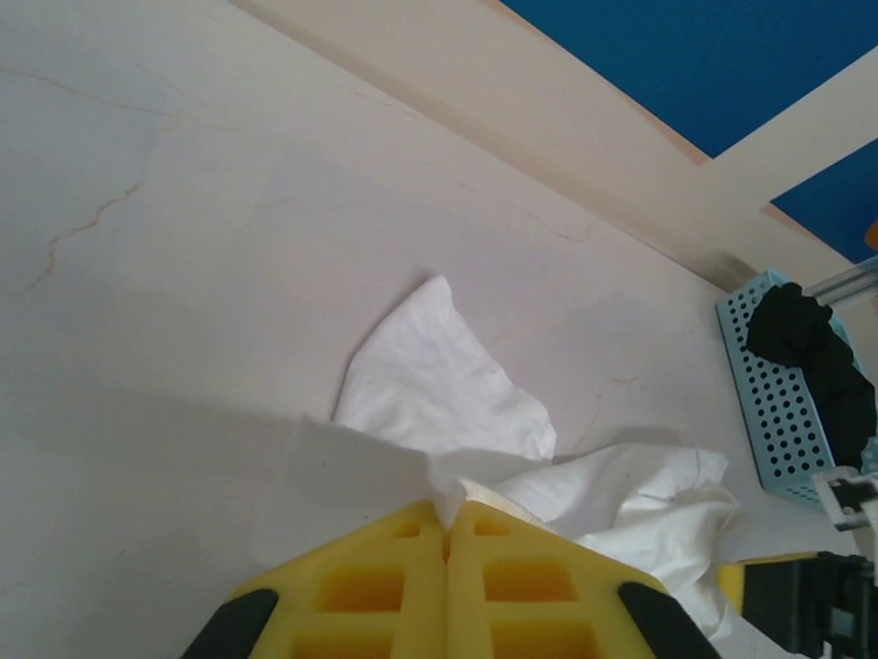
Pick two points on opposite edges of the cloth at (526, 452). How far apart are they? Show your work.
Actual size ≈ 31.5 cm
Opposite edges: (363, 349), (708, 568)
Size in pixels = √((708 − 363)² + (568 − 349)²) = 409 px
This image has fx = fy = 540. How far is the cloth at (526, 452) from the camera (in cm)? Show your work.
Distance = focal length × actual size ÷ size in pixels = 540 × 31.5 ÷ 409 = 41.6 cm
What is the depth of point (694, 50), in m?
0.499
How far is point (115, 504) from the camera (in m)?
0.258
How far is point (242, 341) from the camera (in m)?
0.331
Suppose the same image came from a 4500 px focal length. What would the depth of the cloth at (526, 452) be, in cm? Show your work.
Distance = focal length × actual size ÷ size in pixels = 4500 × 31.5 ÷ 409 = 346.6 cm
